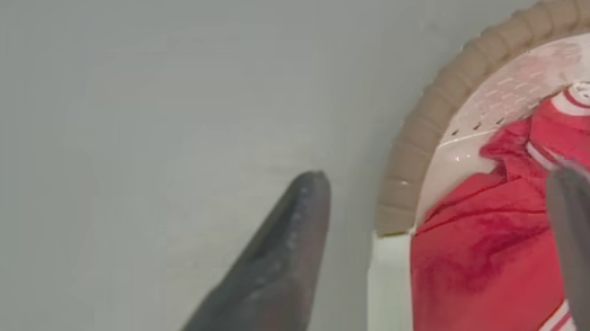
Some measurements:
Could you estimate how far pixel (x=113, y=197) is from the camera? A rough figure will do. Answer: About 33 centimeters
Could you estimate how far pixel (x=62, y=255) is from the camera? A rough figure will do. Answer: About 34 centimeters
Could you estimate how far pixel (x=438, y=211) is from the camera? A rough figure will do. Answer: About 27 centimeters
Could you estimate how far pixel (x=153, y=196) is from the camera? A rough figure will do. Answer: About 33 centimeters
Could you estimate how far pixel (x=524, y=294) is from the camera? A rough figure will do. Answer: About 25 centimeters
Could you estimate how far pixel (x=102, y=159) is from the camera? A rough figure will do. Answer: About 33 centimeters
